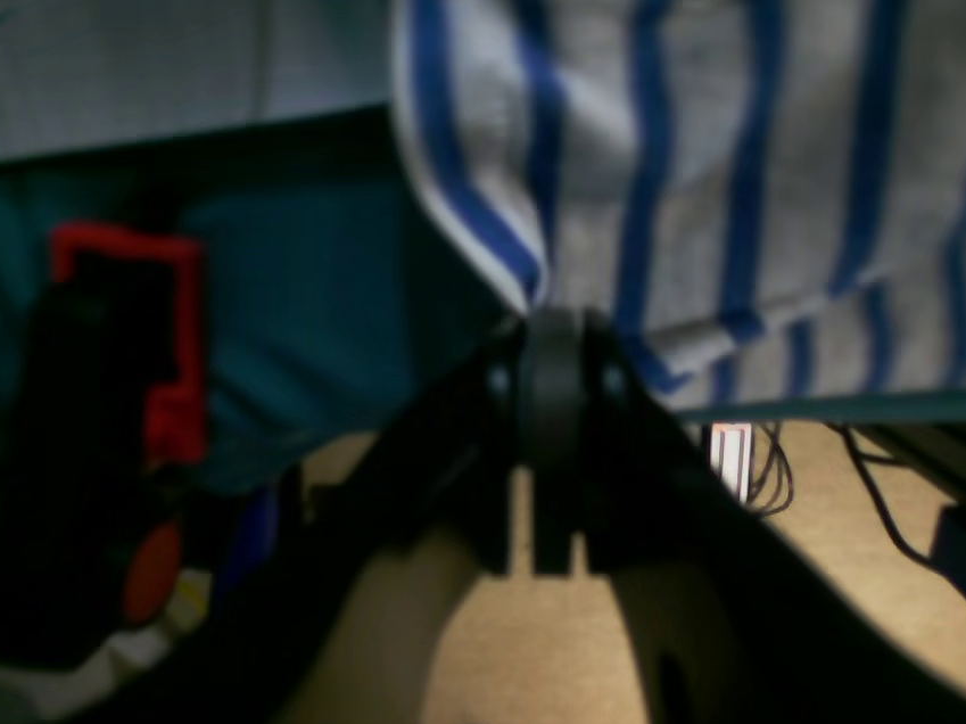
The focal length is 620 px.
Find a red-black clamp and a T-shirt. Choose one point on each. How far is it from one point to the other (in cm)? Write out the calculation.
Red-black clamp: at (117, 422), depth ~ 13.2 cm
T-shirt: at (833, 163), depth ~ 13.3 cm
Difference across the image ~ 16.4 cm
Depth difference = 13.3 - 13.2 = 0.1 cm
Distance = sqrt(difference across the image**2 + depth difference**2) = sqrt(16.4**2 + 0.1**2) = 16.4 cm
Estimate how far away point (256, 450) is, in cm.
17.0
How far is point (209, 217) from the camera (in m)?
0.142
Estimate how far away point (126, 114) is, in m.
0.129
